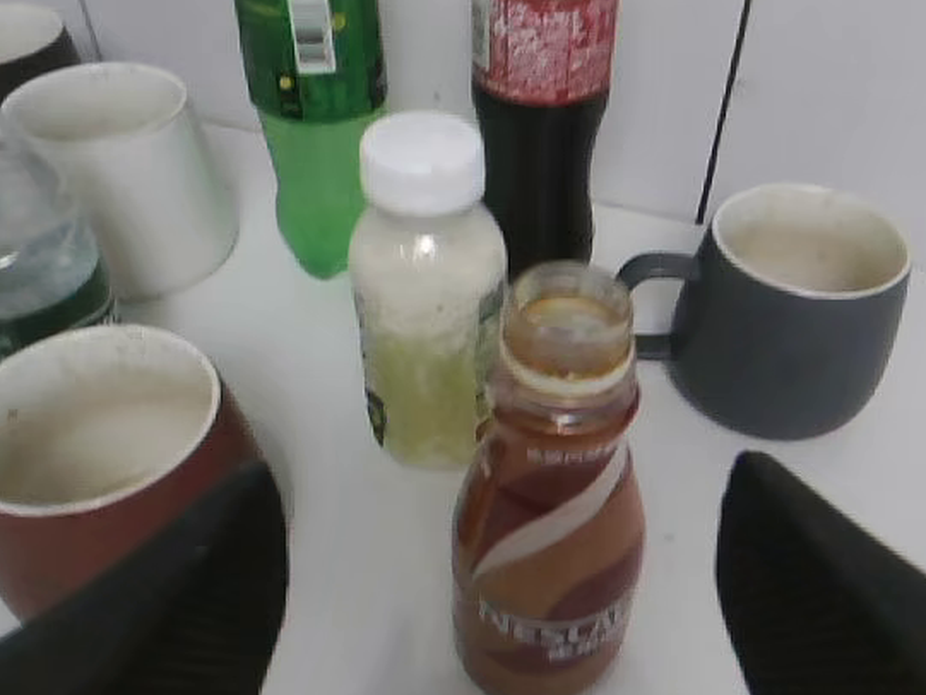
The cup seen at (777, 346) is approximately 4.2 inches in width.
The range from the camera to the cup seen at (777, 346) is 12.5 inches.
